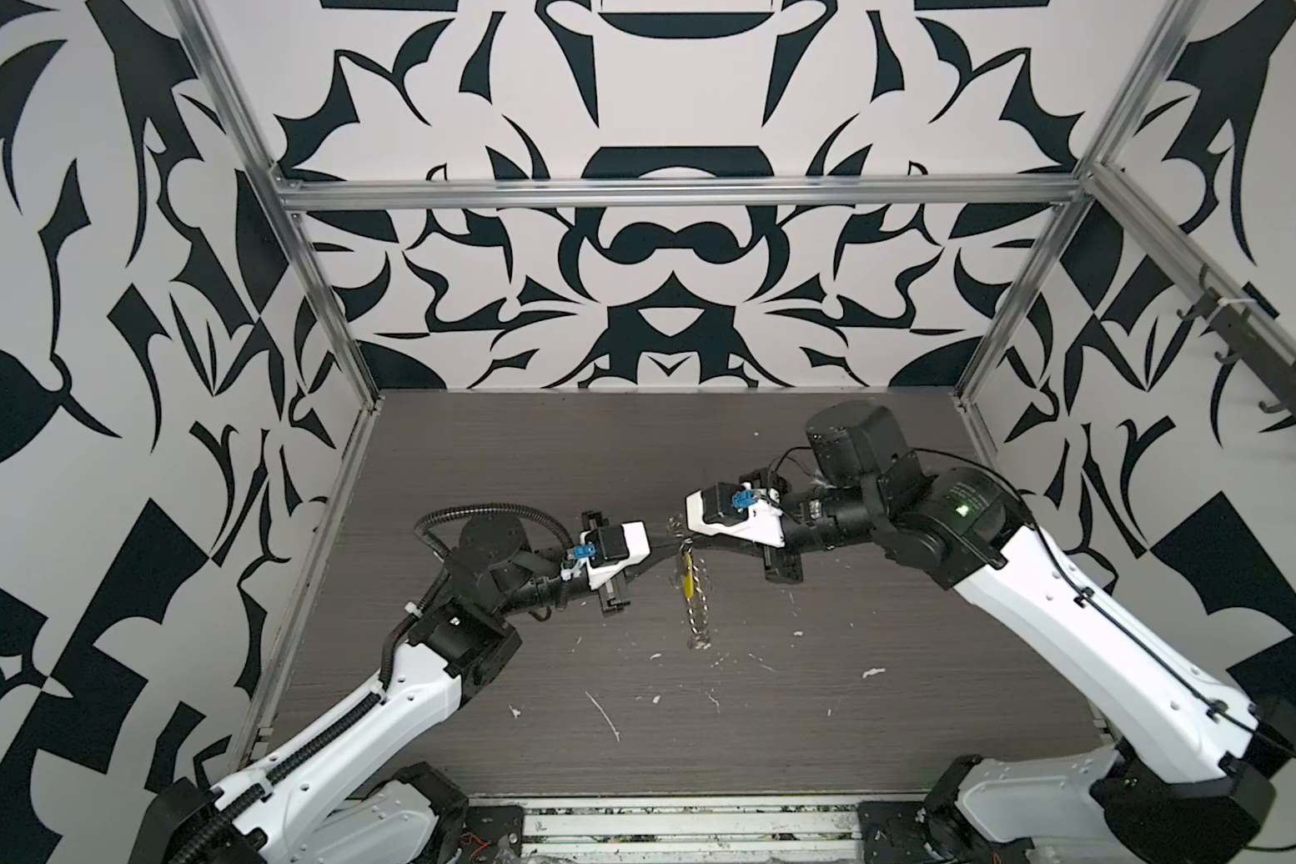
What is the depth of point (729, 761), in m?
0.82
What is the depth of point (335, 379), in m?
1.17
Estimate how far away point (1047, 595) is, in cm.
43.6
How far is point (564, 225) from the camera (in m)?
1.01
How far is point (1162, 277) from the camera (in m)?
0.78
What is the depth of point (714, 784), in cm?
80.1
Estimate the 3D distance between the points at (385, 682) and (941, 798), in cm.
57.1
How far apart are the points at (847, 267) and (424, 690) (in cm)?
92.0
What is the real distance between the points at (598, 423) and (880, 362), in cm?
55.9
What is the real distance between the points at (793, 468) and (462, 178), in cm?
70.0
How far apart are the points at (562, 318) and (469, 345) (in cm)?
19.2
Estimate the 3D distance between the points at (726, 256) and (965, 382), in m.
0.56
